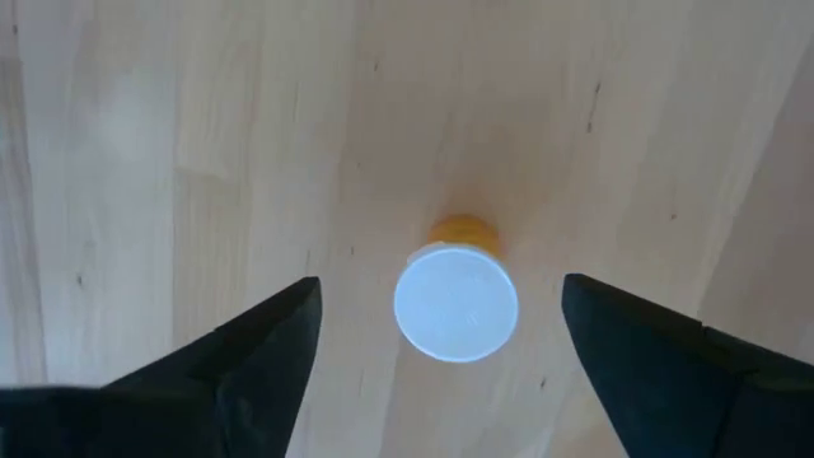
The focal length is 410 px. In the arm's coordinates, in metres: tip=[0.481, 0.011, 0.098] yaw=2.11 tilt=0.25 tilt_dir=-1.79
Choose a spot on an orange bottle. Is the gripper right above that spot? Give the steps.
Orange bottle: at (457, 295)
Where the gripper would land: (453, 259)
Offset right in the picture ≈ 0.002 m
Offset up in the picture ≈ -0.014 m
Picture right, in the arm's axes = (cos(yaw), sin(yaw)) = (cos(2.11), sin(2.11)) = (-0.513, 0.858)
Picture up, in the arm's axes = (-sin(yaw), cos(yaw)) = (-0.858, -0.513)
Move = offset right × picture right + offset up × picture up = 0.002 × (-0.513, 0.858) + (-0.014) × (-0.858, -0.513) = (0.011, 0.009) m
Target = tip + move = (0.481, 0.011) + (0.011, 0.009) = (0.492, 0.020) m
Length of the move = √(0.011² + 0.009²) = 0.014 m
Lined up (within 0.02 m)? 0.014 < 0.02, so yes
